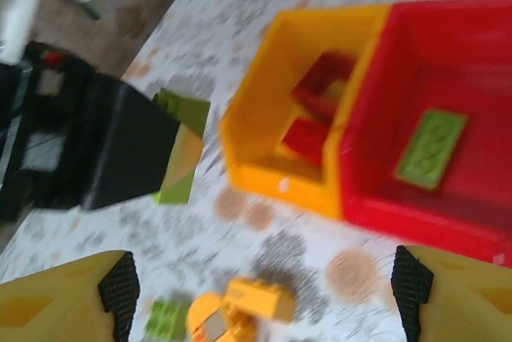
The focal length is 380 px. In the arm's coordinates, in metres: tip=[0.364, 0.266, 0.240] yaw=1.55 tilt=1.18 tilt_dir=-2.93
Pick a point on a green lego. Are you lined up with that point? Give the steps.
Green lego: at (431, 147)
Where the gripper would land if it went straight down: below the picture
Error right in the picture ≈ 0.042 m
Error up in the picture ≈ 0.141 m
Picture right, in the arm's axes = (cos(yaw), sin(yaw)) = (cos(1.55), sin(1.55)) = (0.021, 1.000)
Picture up, in the arm's axes = (-sin(yaw), cos(yaw)) = (-1.000, 0.021)
Move = error right × picture right + error up × picture up = 0.042 × (0.021, 1.000) + 0.141 × (-1.000, 0.021) = (-0.140, 0.045) m
Target = tip + move = (0.364, 0.266) + (-0.140, 0.045) = (0.224, 0.311) m
Length of the move = √((-0.140)² + 0.045²) = 0.147 m
Lined up (within 0.02 m)? 0.147 ≥ 0.02, so no
